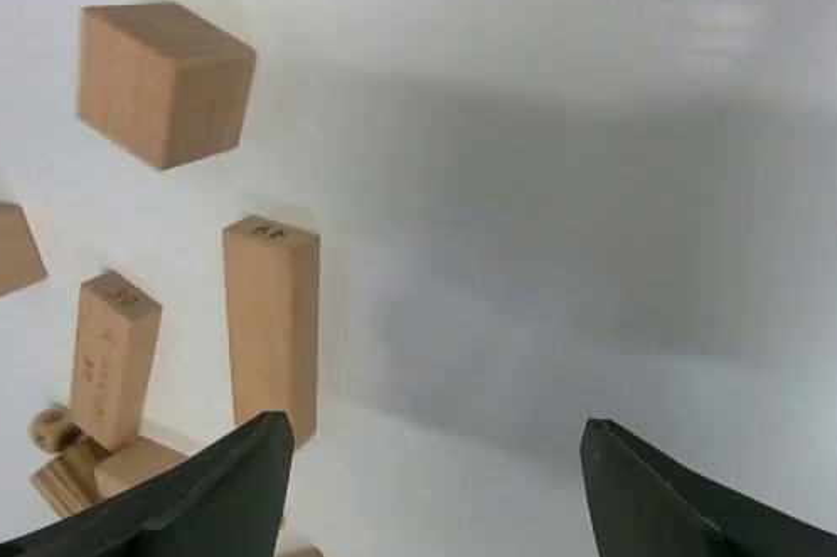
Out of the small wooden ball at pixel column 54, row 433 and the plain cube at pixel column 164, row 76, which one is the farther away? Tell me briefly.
the small wooden ball
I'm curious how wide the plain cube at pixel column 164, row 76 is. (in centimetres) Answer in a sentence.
I'd put it at 4.1 cm.
